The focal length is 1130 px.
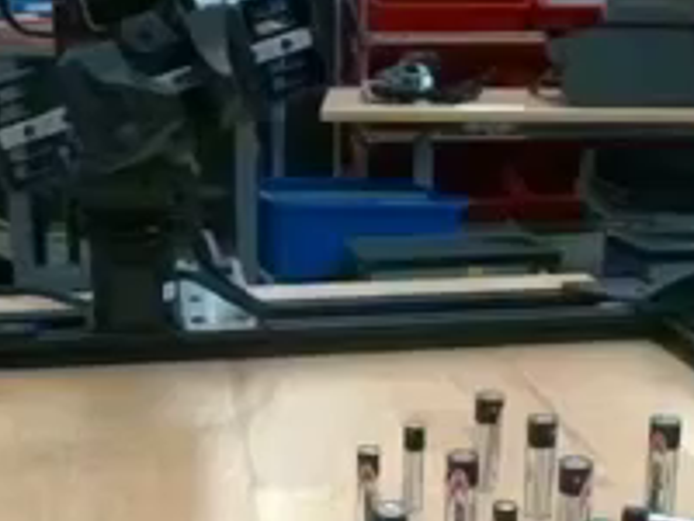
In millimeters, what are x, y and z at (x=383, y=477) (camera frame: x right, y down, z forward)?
(18, 111, 570)

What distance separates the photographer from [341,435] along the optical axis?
0.623m

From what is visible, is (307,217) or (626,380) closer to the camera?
(626,380)

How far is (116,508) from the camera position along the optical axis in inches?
20.95

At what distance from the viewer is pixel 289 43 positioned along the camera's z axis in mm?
614

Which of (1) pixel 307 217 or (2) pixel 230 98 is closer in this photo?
(2) pixel 230 98

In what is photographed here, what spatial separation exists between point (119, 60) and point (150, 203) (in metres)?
0.152

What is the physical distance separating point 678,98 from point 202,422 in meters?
2.620

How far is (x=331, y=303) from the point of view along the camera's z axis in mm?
823

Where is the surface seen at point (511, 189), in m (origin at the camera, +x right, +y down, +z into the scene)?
(0.480, -0.202, 3.384)

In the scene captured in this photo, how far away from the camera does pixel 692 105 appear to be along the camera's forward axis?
3.032 m

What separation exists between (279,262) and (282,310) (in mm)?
2045

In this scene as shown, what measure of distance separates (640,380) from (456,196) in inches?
101.83

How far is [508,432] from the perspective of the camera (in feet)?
2.071

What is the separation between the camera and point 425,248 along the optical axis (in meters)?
2.648

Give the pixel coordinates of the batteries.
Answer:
[543, 463]

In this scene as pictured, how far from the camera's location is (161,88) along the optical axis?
22.64 inches

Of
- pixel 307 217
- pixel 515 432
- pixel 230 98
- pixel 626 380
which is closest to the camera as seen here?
pixel 230 98
